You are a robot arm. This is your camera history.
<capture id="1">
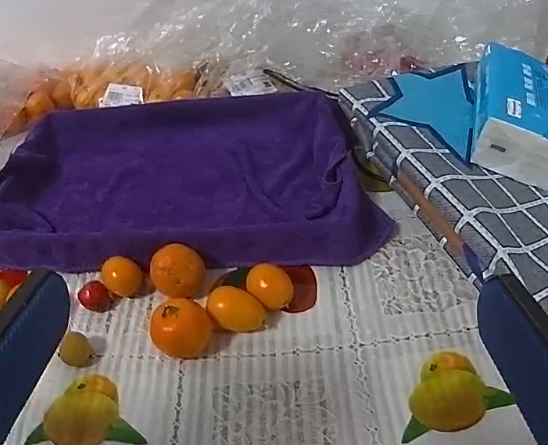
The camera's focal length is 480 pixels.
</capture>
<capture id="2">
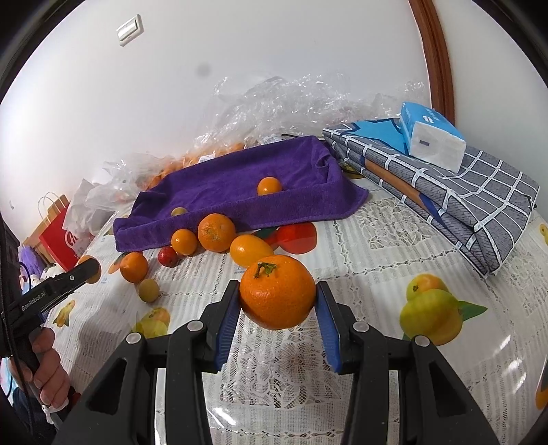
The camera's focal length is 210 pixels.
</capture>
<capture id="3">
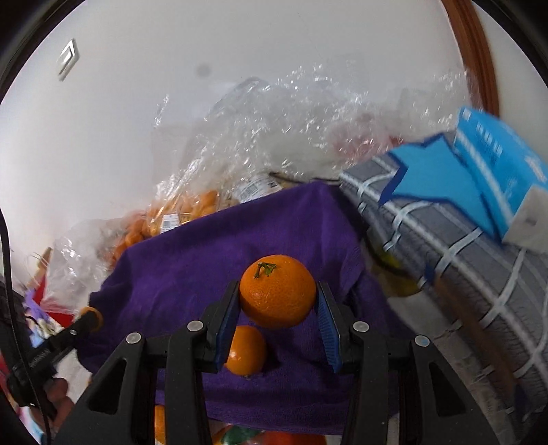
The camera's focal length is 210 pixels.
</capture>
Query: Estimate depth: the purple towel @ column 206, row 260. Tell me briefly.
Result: About 24.1 centimetres.
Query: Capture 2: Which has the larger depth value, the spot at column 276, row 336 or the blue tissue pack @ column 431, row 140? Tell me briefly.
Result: Farther: the blue tissue pack @ column 431, row 140
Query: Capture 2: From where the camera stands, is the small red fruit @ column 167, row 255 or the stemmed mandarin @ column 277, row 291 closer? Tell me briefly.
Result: I'd say the stemmed mandarin.
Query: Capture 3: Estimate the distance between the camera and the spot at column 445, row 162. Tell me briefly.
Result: Around 15.6 centimetres.
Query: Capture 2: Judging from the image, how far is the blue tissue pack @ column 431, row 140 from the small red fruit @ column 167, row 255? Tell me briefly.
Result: roughly 37.0 centimetres
